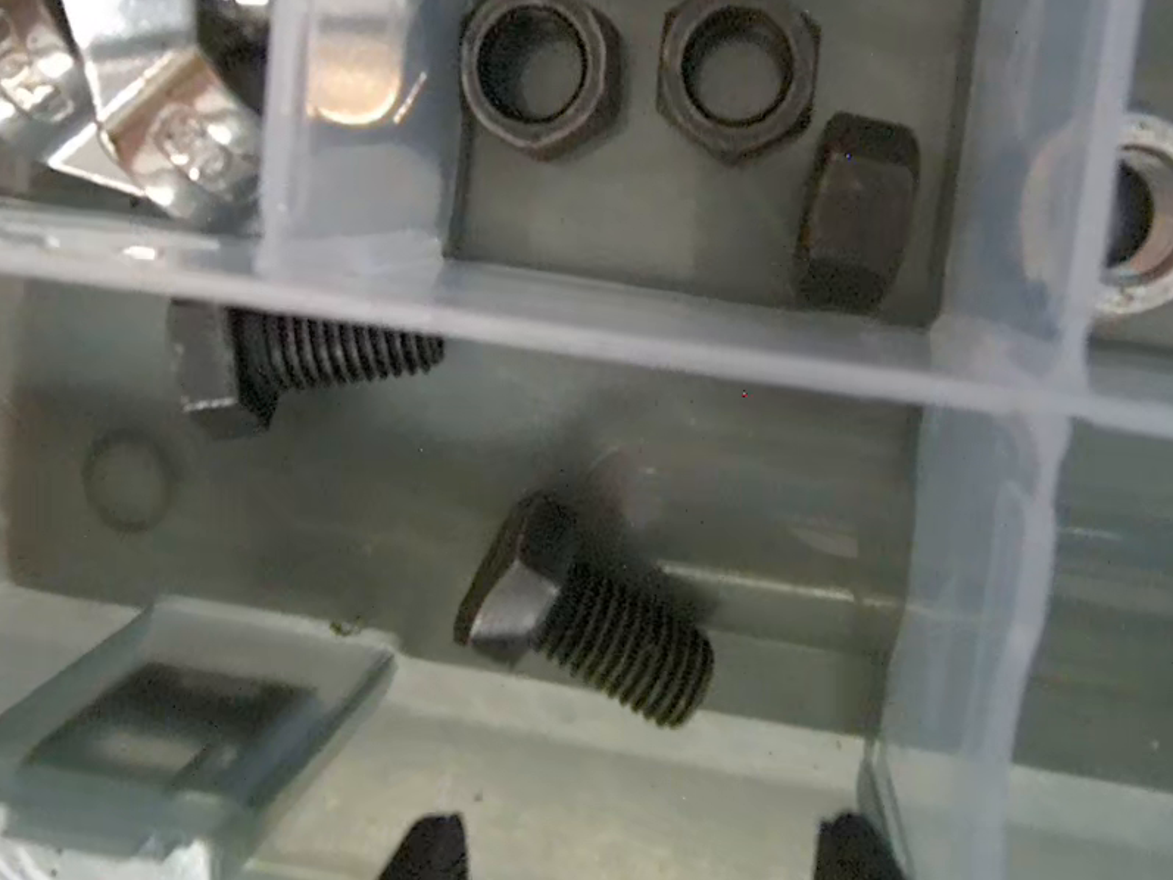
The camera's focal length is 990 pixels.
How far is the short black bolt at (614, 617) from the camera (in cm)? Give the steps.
True span ≈ 3.6 cm
Endpoints: (483, 562), (713, 658)
Apparent span = √((713 − 483)² + (658 − 562)²) = 249 px
Depth = focal length × true span ÷ apparent span = 990 × 3.6 ÷ 249 = 14.3 cm
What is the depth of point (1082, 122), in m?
0.085
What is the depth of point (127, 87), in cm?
12.0
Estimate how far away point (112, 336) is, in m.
0.155
